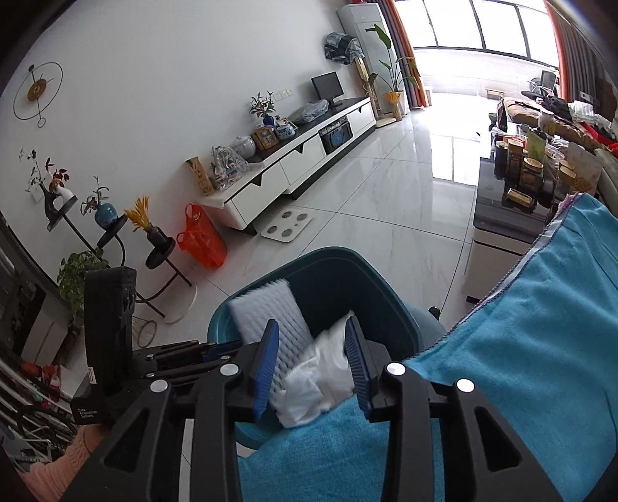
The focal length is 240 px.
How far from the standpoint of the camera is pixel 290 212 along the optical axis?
1.593m

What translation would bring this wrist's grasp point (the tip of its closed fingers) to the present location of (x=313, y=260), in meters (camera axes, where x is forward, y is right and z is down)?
(0.167, 0.001, -0.044)

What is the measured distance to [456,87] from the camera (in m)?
2.501

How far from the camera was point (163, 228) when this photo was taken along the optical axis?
4.362 feet

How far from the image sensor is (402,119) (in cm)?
232.9

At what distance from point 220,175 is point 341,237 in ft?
2.895

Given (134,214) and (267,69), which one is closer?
(134,214)

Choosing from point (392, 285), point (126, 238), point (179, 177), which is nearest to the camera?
point (392, 285)

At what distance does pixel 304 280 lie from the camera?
1.021 ft

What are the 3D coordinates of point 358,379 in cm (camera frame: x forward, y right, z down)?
(8.7, 1.9, 4.5)

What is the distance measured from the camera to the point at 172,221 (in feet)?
4.472

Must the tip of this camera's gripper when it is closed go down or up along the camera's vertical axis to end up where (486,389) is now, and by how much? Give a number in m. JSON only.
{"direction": "down", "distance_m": 0.029}

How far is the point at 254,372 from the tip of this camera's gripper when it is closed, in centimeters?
5.6

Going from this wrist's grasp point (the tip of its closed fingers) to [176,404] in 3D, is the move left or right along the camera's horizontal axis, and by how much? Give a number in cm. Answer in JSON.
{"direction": "left", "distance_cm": 4.7}

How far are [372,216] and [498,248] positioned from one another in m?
0.829

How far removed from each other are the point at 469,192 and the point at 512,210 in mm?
752

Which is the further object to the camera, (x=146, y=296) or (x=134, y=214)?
(x=146, y=296)

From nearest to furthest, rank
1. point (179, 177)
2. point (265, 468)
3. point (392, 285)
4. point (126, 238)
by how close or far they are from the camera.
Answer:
point (265, 468) < point (392, 285) < point (126, 238) < point (179, 177)

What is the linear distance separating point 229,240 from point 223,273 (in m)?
0.328

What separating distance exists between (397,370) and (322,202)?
1546 mm

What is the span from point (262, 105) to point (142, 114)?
92.8 cm

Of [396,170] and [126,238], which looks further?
[396,170]

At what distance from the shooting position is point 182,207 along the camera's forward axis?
139.0 centimetres

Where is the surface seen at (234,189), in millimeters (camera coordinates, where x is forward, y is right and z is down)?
(1346, -472, -475)

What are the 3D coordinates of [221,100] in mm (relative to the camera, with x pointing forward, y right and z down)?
(1315, -653, -1201)

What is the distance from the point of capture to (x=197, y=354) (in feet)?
0.505

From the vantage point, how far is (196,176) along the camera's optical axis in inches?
52.91
